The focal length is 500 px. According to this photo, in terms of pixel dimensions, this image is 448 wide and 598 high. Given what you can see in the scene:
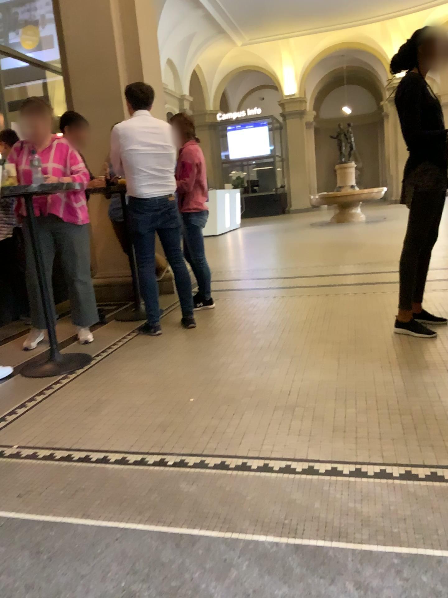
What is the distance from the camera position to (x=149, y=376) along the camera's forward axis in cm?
285

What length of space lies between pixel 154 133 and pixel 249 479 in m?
2.56

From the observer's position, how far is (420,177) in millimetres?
2859

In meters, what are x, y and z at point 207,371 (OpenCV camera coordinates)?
(-0.10, 0.42, 2.84)

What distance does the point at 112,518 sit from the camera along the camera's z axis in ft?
5.12

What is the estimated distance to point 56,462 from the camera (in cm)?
196

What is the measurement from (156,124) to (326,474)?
106 inches

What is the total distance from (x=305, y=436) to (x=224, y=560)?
28.6 inches

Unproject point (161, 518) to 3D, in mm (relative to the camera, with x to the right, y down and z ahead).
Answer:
(-197, 680, 1538)

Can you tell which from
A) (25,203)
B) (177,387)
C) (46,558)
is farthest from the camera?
(25,203)

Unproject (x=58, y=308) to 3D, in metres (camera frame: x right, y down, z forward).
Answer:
(-1.25, 0.08, 3.77)

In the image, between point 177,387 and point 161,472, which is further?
point 177,387

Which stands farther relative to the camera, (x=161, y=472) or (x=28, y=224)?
(x=28, y=224)

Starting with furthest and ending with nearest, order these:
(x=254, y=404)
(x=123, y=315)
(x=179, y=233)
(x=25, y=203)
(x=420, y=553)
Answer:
(x=123, y=315) → (x=179, y=233) → (x=25, y=203) → (x=254, y=404) → (x=420, y=553)

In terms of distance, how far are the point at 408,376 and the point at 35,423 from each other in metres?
1.81

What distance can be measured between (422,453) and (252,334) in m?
1.82

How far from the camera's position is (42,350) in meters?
3.46

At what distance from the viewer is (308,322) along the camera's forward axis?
361cm

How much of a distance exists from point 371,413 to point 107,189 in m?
2.88

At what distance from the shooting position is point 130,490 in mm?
1711

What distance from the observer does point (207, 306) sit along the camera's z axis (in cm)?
447

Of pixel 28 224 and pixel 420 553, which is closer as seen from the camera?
pixel 420 553

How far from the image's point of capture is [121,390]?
2.67m
